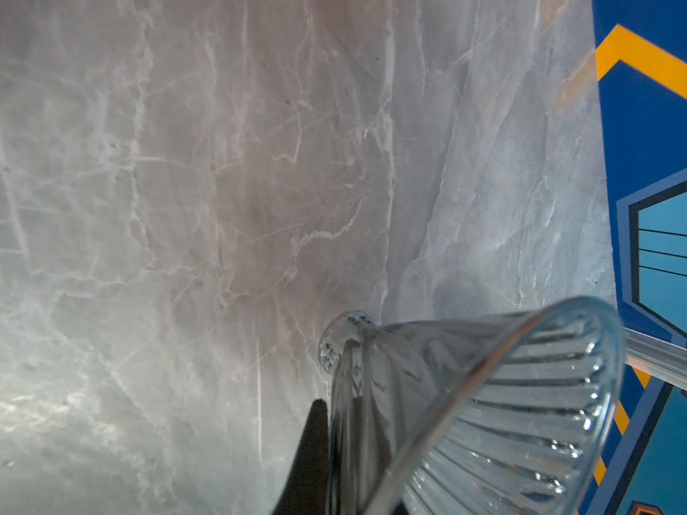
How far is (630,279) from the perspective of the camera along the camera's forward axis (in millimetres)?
419

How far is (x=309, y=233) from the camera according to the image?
0.426 ft

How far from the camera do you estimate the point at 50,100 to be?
7.8cm

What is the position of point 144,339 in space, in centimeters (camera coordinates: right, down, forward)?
(-7.2, 2.7, 10.6)

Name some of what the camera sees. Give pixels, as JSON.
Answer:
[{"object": "clear ribbed dripper", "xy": [500, 402]}]

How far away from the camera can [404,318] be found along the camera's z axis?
179 millimetres

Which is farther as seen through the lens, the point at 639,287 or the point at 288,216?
the point at 639,287

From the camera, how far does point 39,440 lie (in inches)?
3.81

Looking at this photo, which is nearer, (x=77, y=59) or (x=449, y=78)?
(x=77, y=59)

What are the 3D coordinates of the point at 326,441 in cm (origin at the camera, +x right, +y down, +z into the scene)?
(-0.4, 4.4, 7.5)

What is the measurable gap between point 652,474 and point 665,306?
0.230m

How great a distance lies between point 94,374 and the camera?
3.95 inches

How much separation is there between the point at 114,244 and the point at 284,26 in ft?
0.302

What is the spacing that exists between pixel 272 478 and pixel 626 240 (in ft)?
1.572

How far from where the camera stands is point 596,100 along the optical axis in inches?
9.61

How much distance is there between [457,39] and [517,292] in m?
0.194

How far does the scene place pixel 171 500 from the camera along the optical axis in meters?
0.127

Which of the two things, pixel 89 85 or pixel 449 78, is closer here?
pixel 89 85
